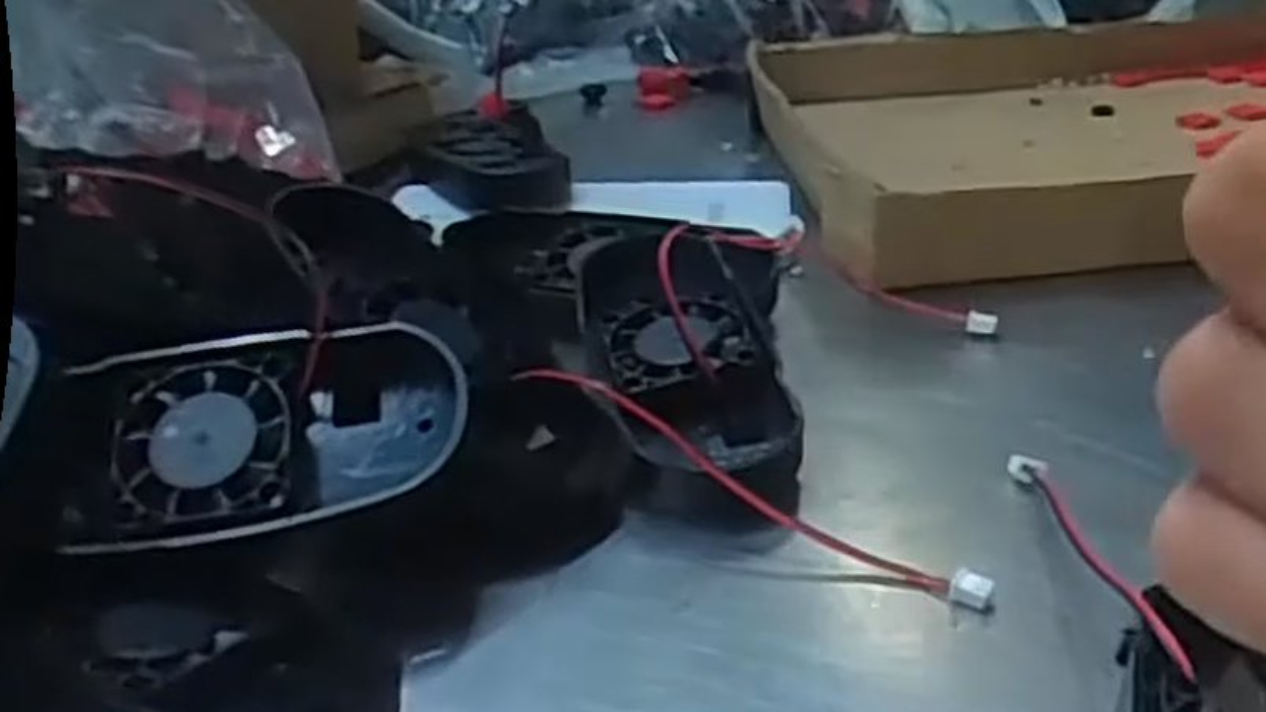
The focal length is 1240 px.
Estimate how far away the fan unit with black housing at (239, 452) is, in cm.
27.8
